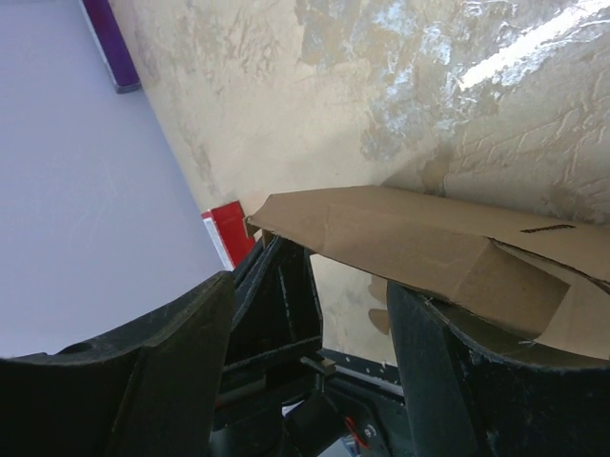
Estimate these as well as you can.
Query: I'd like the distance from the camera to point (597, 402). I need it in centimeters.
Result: 4.4 centimeters
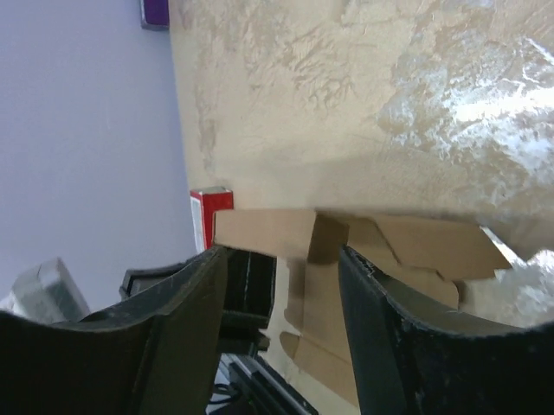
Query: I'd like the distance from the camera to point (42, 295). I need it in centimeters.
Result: 17.4 centimeters
